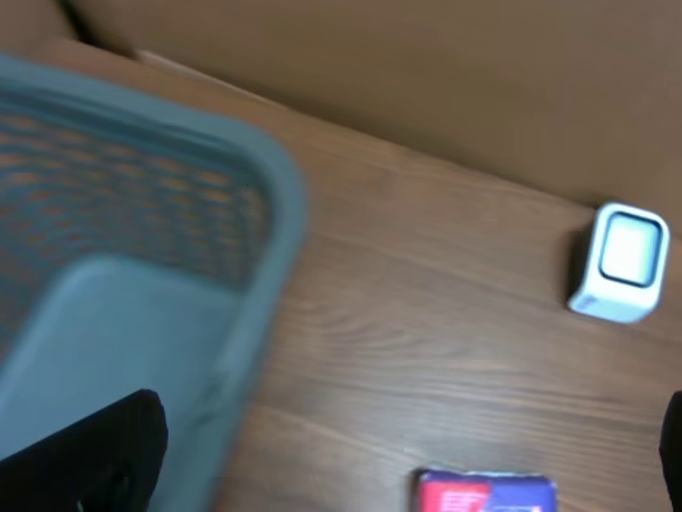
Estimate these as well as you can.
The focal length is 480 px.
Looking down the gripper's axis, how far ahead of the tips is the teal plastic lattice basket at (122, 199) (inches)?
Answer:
12.1 in
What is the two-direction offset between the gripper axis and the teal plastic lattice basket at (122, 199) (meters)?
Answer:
0.241 m to the left / 0.067 m down
